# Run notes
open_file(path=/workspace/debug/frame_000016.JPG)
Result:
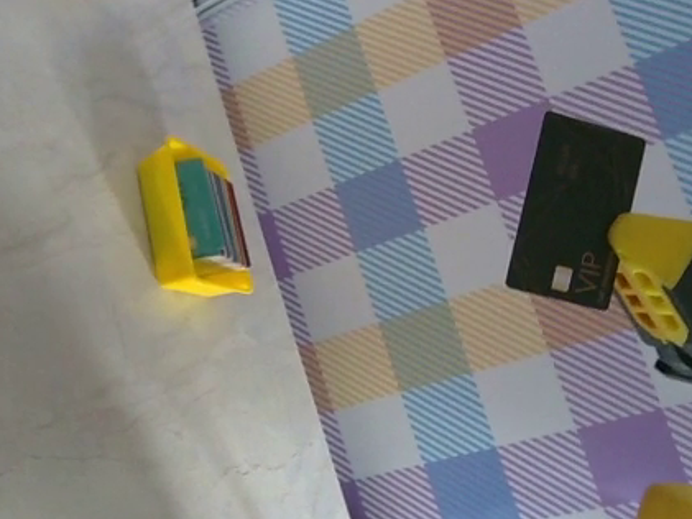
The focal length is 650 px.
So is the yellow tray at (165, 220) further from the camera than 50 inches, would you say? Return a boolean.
False
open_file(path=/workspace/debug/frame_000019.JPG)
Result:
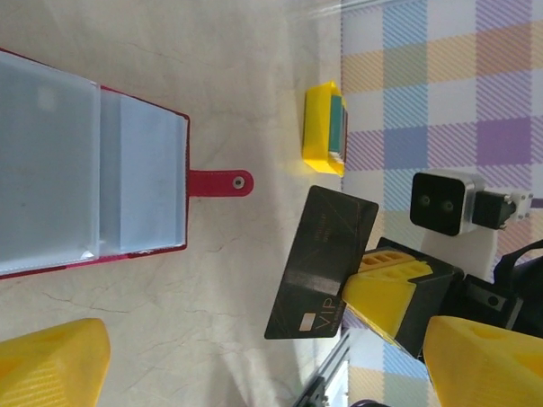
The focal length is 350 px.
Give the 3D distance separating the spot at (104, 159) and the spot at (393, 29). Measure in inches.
30
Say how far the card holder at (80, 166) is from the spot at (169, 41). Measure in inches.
5
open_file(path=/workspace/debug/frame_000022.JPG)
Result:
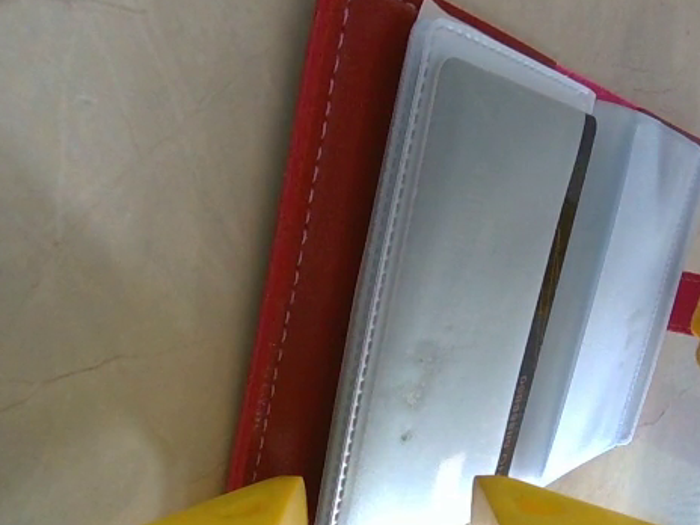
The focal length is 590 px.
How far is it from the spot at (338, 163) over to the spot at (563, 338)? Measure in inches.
3
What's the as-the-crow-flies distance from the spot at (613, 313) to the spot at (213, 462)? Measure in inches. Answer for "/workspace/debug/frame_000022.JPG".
4
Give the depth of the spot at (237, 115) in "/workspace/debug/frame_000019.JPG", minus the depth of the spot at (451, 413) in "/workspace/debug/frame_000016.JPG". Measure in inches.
-16
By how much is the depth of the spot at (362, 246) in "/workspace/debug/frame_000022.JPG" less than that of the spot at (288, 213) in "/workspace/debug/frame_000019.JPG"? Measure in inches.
15
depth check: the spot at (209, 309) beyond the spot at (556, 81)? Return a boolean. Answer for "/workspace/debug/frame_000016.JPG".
False
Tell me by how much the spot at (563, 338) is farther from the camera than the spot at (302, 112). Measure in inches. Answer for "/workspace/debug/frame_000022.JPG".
2
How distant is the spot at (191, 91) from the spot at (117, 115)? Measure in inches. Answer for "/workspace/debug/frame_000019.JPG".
4
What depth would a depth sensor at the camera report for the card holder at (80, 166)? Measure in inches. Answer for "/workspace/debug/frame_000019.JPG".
7
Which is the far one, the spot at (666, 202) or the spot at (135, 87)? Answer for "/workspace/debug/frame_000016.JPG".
spot at (666, 202)
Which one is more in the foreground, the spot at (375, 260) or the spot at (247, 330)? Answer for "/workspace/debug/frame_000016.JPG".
spot at (247, 330)
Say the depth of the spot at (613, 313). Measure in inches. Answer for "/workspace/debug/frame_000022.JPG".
6
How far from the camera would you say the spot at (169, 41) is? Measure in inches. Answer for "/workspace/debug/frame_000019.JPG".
10
